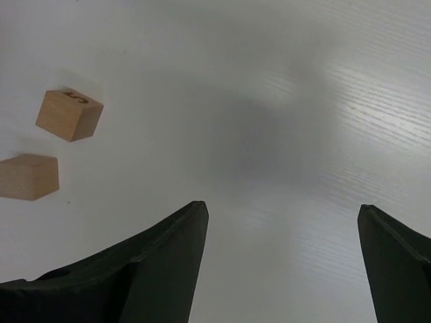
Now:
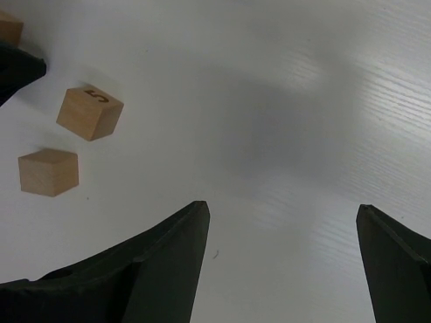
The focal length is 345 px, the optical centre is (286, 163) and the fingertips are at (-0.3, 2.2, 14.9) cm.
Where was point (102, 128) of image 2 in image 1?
[82, 129]
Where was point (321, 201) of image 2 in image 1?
[302, 210]
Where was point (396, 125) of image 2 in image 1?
[370, 130]
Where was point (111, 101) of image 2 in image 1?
[91, 102]
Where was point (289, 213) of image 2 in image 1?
[271, 221]
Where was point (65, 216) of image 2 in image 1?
[45, 221]
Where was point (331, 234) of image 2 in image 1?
[312, 243]
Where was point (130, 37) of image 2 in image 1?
[108, 39]
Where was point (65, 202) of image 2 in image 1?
[44, 207]
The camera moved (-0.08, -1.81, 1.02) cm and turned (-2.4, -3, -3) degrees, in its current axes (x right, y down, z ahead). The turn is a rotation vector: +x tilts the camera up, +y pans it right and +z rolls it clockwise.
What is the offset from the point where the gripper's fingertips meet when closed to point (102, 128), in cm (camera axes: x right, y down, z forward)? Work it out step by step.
In image 1: (82, 129)
Lens distortion: small
With the camera's turn undone = (82, 129) rotated by (2.4, 3, 3) degrees = (107, 106)
Disparity in y = 106 - 128 = -22 px
Pixels from centre = 106 - 163 = -57 px
Depth = (focal length * move down - pixels from centre * move ahead) / disparity = (345 * (-1.81) - (-57) * 1.02) / (-22) = (-624.45 - (-58.14)) / (-22) = -566.31 / (-22) = 25.7 cm
Right of the camera = (x - centre x) * depth / focal length = (102 - 286) * 25.7 / 345 = -13.7 cm
Down from the camera = (y - centre y) * depth / focal length = (128 - 163) * 25.7 / 345 = -2.6 cm
From the fingertips = (right, down, depth) - fingertips = (-13.7, -2.6, 25.7) - (-0.3, 2.2, 14.9) = (-13.4, -4.8, 10.8) cm
Would closing now pinch that exact spot? no
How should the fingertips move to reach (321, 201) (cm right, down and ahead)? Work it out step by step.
In image 1: (302, 210)
Lens distortion: small
With the camera's turn undone = (302, 210) rotated by (2.4, 3, 3) degrees = (318, 197)
Disparity in y = 197 - 201 = -4 px, too small to triangulate
Depth by eye ~ 28.0 cm
Right of the camera = (x - centre x) * depth / focal length = (321 - 286) * 28.0 / 345 = 2.8 cm
Down from the camera = (y - centre y) * depth / focal length = (201 - 163) * 28.0 / 345 = 3.1 cm
From the fingertips = (right, down, depth) - fingertips = (2.8, 3.1, 28.0) - (-0.3, 2.2, 14.9) = (3.1, 0.9, 13.1) cm
Would closing now pinch that exact spot? no
